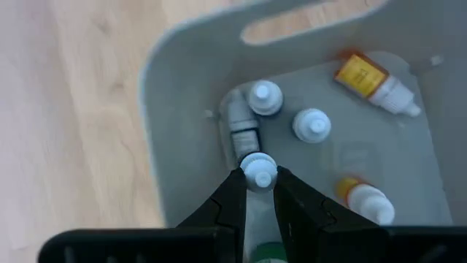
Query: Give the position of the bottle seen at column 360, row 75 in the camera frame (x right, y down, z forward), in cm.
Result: [6.8, -3.1, 12.7]
